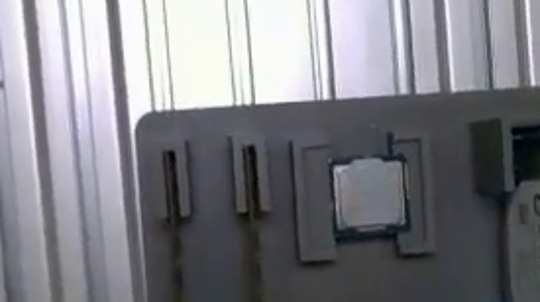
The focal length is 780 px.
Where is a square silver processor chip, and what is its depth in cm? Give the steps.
Position in the image: (370, 185)
Edge pixels: (370, 157), (370, 234)
Size in the image = 234 − 157 = 77 px
Real size ≈ 3.6 cm
Depth = focal length × real size / size in the image = 780 × 3.6 / 77 = 36.5 cm
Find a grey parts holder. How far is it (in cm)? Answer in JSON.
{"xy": [323, 234], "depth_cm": 36.1}
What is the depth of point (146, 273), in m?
0.369
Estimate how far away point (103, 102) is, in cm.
37.2
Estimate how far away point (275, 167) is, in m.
0.365
